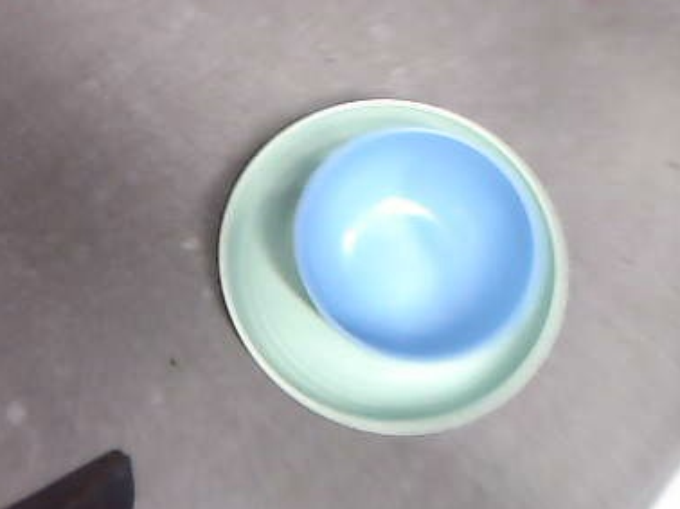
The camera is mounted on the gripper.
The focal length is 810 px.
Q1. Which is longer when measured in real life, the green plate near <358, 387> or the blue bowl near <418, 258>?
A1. The green plate

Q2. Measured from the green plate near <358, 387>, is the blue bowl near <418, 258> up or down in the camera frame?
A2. Up

